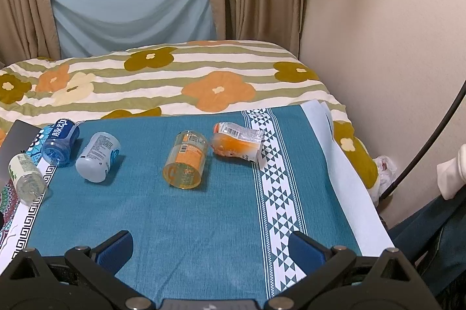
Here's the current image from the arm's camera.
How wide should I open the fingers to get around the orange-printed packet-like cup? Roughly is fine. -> 5cm.
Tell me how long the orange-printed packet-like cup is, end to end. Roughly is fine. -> 8cm.
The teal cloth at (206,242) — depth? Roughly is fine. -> 33cm.
